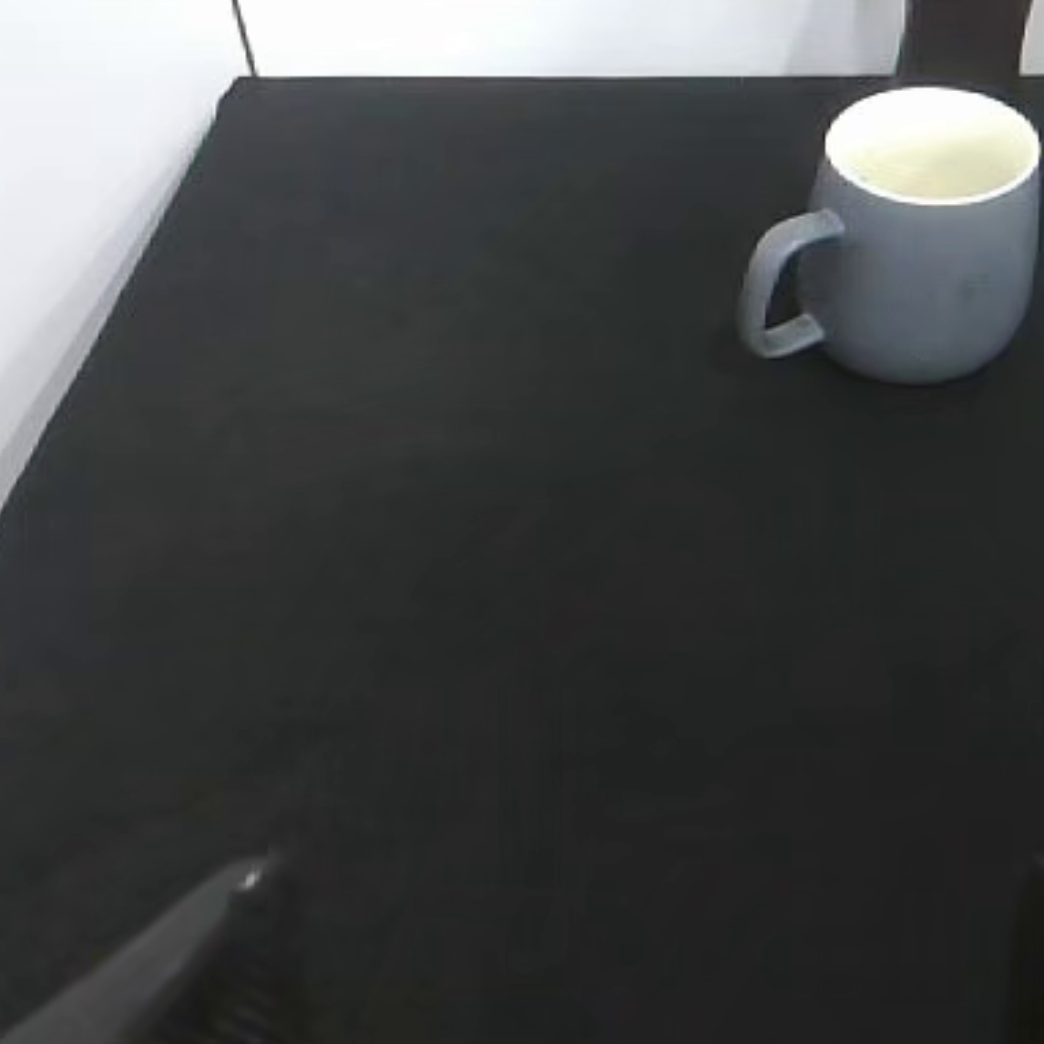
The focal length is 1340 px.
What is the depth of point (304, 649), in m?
0.435
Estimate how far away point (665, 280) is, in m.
0.568
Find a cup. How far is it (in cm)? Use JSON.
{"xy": [919, 233], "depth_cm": 46.8}
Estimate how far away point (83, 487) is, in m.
0.491
